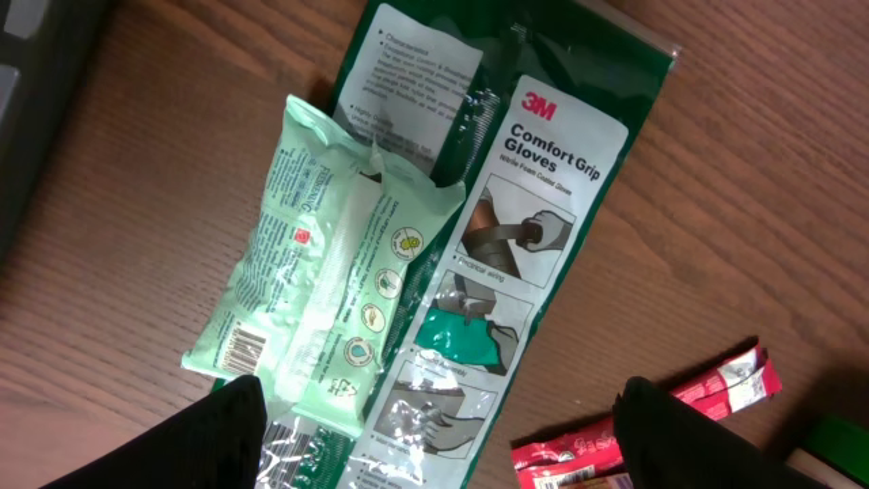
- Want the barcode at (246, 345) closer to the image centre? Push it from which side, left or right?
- Left
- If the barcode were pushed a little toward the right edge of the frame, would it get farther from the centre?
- No
